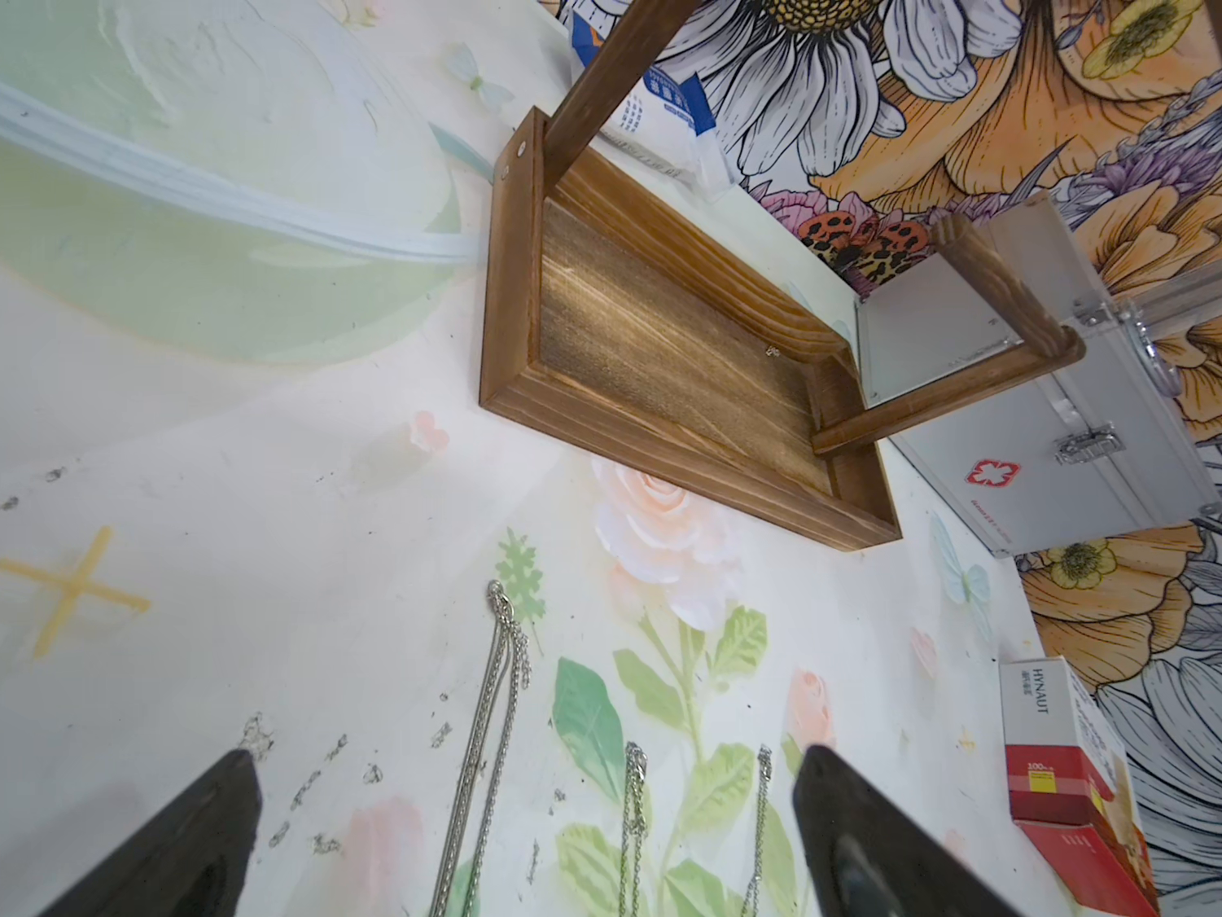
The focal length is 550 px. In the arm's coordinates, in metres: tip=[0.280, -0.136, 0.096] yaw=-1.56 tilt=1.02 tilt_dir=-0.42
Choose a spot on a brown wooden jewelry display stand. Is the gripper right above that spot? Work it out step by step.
Brown wooden jewelry display stand: at (651, 354)
Going straight down, the gripper lands at: (362, 763)
Offset right in the picture ≈ 0.149 m
Offset up in the picture ≈ 0.199 m
Picture right, in the arm's axes = (cos(yaw), sin(yaw)) = (cos(-1.56), sin(-1.56)) = (0.011, -1.000)
Picture up, in the arm's axes = (-sin(yaw), cos(yaw)) = (1.000, 0.011)
Move = offset right × picture right + offset up × picture up = 0.149 × (0.011, -1.000) + 0.199 × (1.000, 0.011) = (0.201, -0.147) m
Goal = tip + move = (0.280, -0.136) + (0.201, -0.147) = (0.481, -0.283) m
Distance to move = √(0.201² + (-0.147)²) = 0.249 m
Lined up (within 0.02 m)? 0.249 ≥ 0.02, so no
